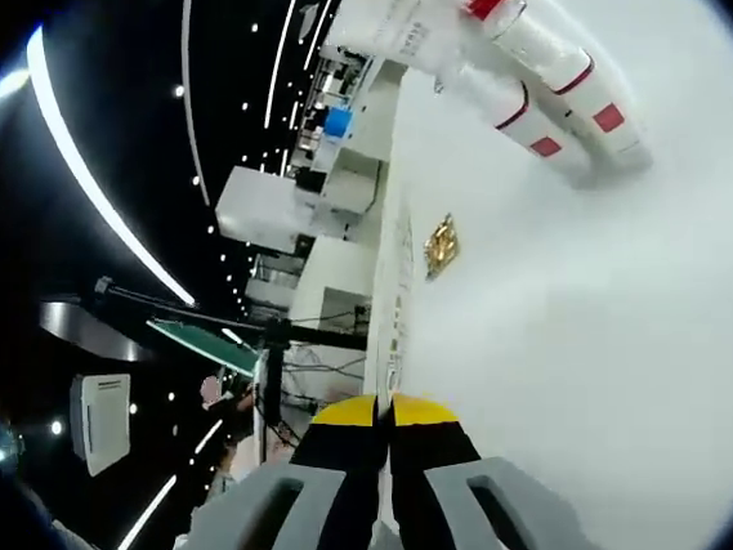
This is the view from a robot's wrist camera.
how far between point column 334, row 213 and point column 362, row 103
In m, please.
approximately 2.10 m
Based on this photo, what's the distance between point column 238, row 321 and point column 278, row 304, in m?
approximately 4.86 m
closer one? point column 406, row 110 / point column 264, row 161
point column 406, row 110
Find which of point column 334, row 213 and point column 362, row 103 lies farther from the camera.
point column 334, row 213
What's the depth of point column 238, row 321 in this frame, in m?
approximately 0.62 m
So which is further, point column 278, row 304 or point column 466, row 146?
point column 278, row 304
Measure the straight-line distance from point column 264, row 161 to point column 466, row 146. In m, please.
approximately 5.61 m
